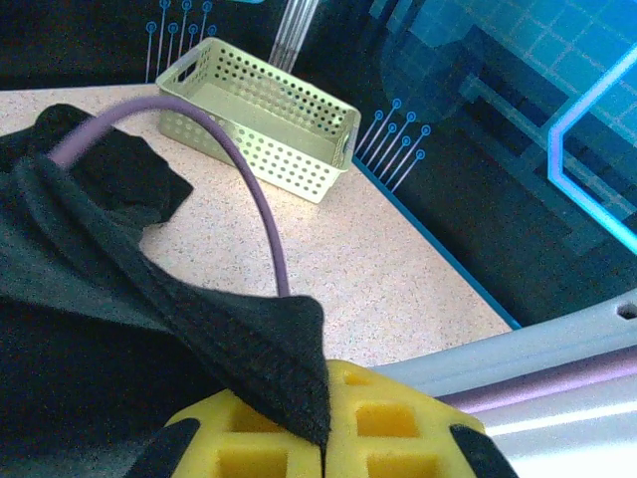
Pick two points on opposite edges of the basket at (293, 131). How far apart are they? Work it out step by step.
Physical size ≈ 29.6 cm
Edge pixels: (168, 68), (350, 166)
Apparent size = √((350 - 168)² + (166 - 68)²) = 207 px
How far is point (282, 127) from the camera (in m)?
0.716
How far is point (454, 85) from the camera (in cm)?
60.8
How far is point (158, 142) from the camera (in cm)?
56.8
